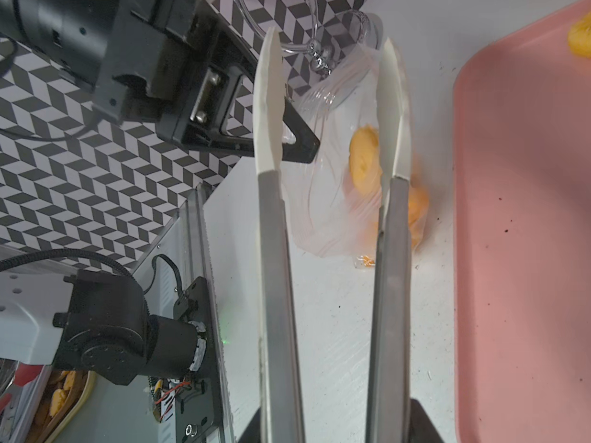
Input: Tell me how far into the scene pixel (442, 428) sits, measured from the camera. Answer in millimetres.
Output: Roughly 186 millimeters.
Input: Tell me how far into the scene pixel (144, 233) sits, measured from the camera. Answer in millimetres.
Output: Roughly 651 millimeters.
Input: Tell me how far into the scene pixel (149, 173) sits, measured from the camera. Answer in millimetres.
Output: Roughly 581 millimeters.
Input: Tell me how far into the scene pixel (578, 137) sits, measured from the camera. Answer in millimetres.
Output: Roughly 199 millimeters.
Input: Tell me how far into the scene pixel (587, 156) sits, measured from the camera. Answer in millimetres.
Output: Roughly 191 millimeters.
